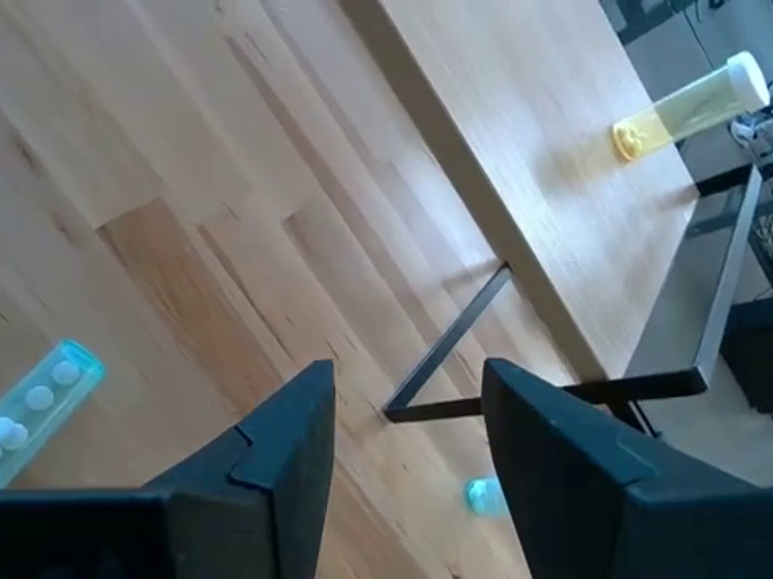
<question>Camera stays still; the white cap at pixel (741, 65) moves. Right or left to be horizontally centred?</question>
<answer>left</answer>
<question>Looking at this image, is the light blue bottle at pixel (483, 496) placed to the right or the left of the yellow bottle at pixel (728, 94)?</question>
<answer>left</answer>
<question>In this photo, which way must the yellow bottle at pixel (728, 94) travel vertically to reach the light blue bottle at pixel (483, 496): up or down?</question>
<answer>down</answer>
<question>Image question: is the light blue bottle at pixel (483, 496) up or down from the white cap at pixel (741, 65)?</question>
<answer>down</answer>
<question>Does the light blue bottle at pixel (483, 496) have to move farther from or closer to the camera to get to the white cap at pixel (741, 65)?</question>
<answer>closer</answer>
